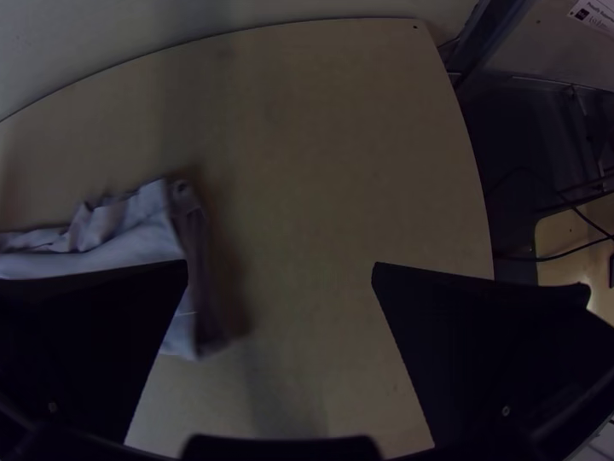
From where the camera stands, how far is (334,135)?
0.334m

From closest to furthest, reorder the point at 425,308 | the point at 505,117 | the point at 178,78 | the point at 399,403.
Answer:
1. the point at 425,308
2. the point at 399,403
3. the point at 178,78
4. the point at 505,117

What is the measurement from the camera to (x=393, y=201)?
0.329 meters

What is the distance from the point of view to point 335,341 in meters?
0.320

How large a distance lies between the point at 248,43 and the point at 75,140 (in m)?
0.310

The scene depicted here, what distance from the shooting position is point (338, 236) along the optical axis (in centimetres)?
32.7

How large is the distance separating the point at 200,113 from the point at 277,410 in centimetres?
39.0

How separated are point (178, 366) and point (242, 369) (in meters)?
0.083

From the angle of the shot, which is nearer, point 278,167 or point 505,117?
point 278,167

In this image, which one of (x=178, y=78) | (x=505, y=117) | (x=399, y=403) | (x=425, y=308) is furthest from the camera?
(x=505, y=117)

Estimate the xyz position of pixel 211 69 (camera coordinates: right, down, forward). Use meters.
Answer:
(-0.129, -0.217, 0.340)

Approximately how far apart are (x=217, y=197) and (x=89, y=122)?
0.847 feet

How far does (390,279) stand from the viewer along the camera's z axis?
9.8cm

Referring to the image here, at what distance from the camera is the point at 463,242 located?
326 mm

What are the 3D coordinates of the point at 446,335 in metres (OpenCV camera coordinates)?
(0.037, 0.029, 0.069)

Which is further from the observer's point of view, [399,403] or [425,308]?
[399,403]

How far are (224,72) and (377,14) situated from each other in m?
0.252

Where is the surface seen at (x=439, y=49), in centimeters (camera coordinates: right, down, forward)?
(26.6, -33.4, 44.4)

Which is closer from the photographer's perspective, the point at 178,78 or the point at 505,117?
the point at 178,78

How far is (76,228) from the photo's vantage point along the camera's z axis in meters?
0.312

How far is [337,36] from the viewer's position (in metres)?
0.342

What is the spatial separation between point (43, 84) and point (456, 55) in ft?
2.690

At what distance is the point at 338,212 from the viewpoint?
32.9 centimetres
